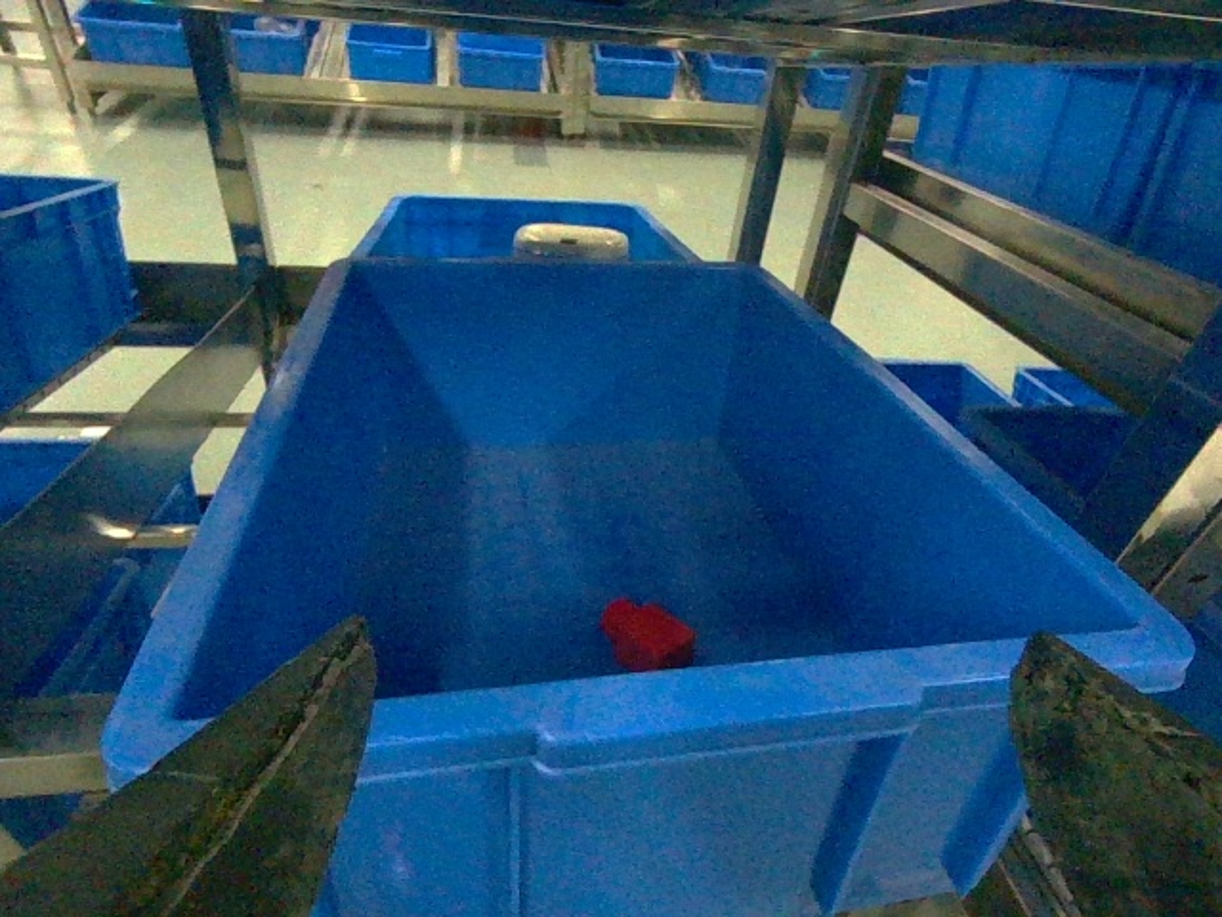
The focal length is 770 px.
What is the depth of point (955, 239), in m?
0.77
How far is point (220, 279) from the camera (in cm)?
98.6
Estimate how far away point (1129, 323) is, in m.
0.57
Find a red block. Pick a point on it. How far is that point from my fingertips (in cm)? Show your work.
Where the fingertips would meet: pixel (692, 645), depth ≈ 10.1 cm
Red block: pixel (650, 635), depth ≈ 46.3 cm
Forward = object depth - fingertip depth = 46.3 - 10.1 = 36.2 cm
Right of the fingertips ≈ 0.6 cm
Down from the fingertips ≈ 7.6 cm
Distance = sqrt(forward^2 + right^2 + down^2) = sqrt(36.2^2 + 0.6^2 + 7.6^2) = 37.0 cm
